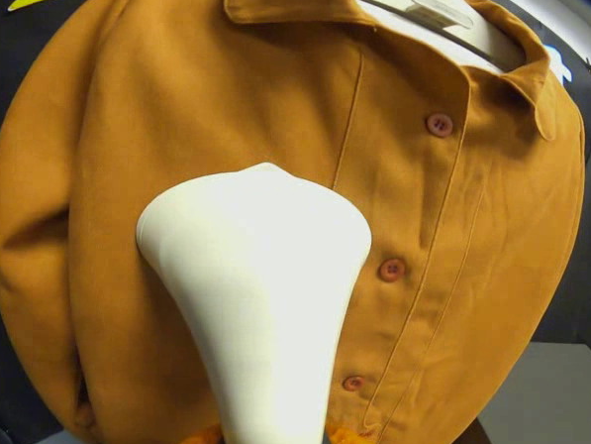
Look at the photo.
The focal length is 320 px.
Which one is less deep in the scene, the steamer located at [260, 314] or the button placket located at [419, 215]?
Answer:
Of the button placket located at [419, 215] and the steamer located at [260, 314], the one nearer the lens is the steamer.
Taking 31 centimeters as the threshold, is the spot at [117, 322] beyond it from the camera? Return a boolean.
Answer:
False
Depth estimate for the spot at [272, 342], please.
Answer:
The spot at [272, 342] lies at roughly 10 centimeters from the camera.
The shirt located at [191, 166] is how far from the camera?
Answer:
The depth of the shirt located at [191, 166] is 14 centimeters.
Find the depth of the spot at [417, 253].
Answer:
The estimated depth of the spot at [417, 253] from the camera is 18 centimeters.
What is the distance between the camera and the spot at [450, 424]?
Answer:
Measured from the camera, the spot at [450, 424] is 22 centimeters away.
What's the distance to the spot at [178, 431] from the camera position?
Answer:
In camera coordinates, the spot at [178, 431] has a depth of 17 centimeters.
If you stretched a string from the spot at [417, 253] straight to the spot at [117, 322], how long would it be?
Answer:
As the crow flies, the spot at [417, 253] to the spot at [117, 322] is 17 centimeters.
